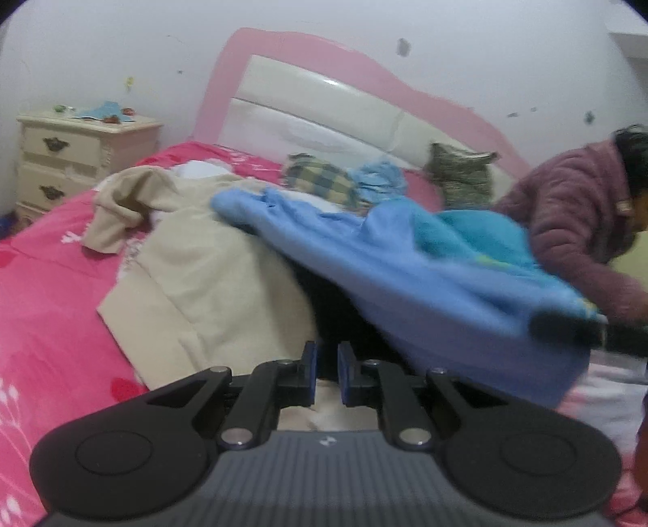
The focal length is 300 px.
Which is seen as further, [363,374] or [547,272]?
[547,272]

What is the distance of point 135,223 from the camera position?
1.229 ft

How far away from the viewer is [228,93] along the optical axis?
92.4cm

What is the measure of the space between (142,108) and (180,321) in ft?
3.90

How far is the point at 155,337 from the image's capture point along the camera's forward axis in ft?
0.87

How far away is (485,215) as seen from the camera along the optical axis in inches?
19.40

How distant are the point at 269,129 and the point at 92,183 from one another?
2.148 ft

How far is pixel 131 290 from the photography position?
0.29 meters

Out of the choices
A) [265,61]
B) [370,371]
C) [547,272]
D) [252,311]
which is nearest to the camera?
[370,371]

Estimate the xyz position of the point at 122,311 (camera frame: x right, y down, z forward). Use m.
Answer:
(-0.221, 0.039, 0.268)

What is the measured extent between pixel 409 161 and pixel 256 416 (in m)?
1.16

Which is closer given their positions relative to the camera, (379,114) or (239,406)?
(239,406)

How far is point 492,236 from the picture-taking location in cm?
45.5

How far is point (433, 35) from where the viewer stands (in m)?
0.89

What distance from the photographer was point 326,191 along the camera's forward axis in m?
0.86

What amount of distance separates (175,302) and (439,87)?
1208 mm

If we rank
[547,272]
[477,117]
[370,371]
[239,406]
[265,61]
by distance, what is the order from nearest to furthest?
[239,406]
[370,371]
[547,272]
[265,61]
[477,117]

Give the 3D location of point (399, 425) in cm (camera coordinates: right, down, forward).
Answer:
(1.6, 3.3, 6.0)

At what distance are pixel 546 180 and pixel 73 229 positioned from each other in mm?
856

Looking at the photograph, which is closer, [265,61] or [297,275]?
[297,275]

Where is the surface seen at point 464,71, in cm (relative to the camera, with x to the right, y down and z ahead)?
(56.1, -84.8, 96.4)

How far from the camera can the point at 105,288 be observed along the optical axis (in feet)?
0.95

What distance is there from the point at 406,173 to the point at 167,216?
2.949 ft
